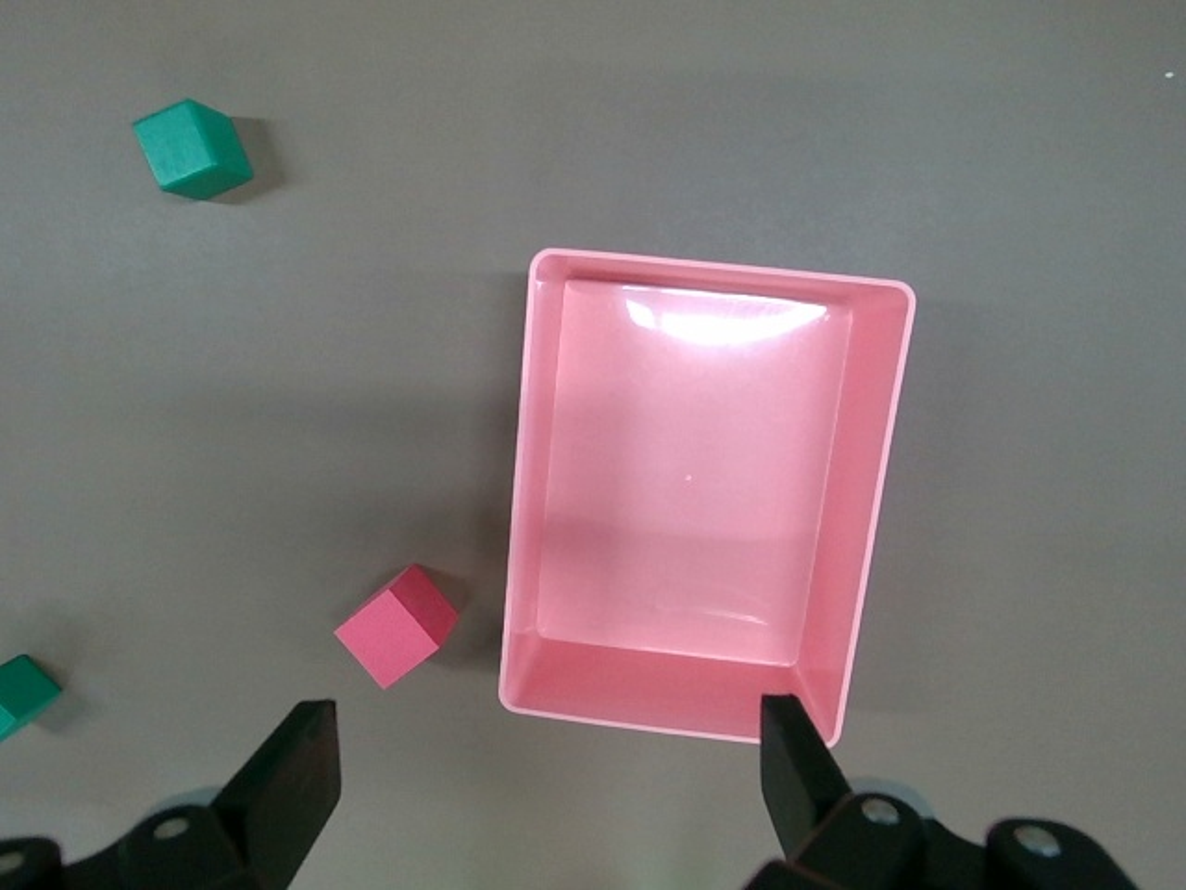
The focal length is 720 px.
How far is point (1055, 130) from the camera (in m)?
0.50
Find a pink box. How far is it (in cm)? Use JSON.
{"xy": [401, 625], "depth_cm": 54.6}
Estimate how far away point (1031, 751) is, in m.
0.59
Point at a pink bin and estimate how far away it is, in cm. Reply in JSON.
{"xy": [706, 408], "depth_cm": 55.6}
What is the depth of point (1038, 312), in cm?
52.6
